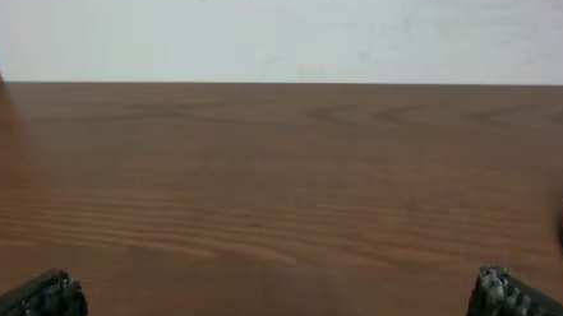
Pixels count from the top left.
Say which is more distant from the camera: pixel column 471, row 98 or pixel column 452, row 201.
Pixel column 471, row 98.

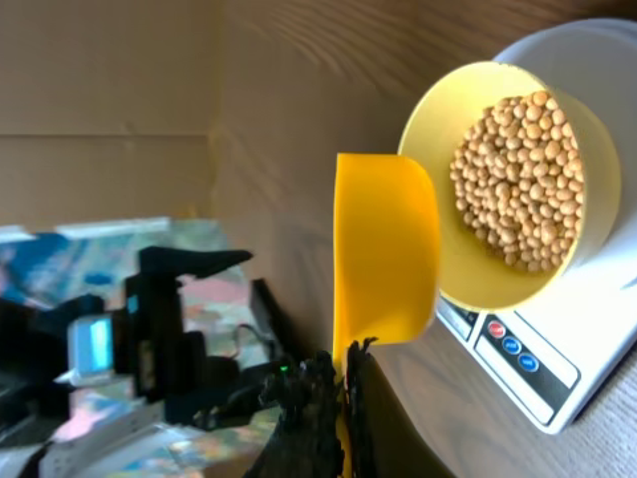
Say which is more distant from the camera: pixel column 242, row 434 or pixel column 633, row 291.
Pixel column 242, row 434.

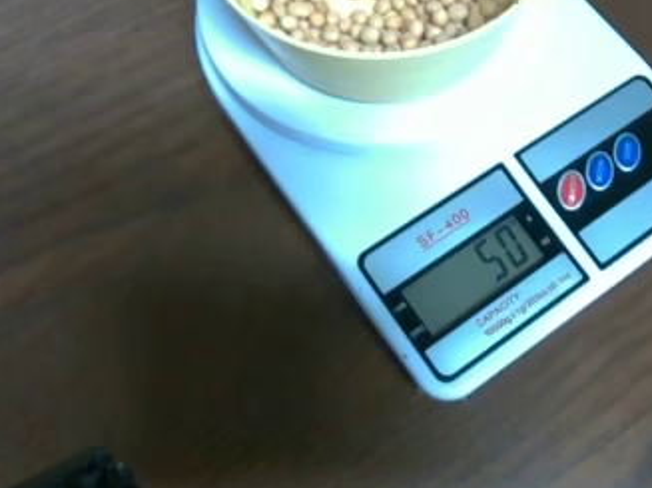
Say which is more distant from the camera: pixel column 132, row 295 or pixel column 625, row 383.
Pixel column 132, row 295.

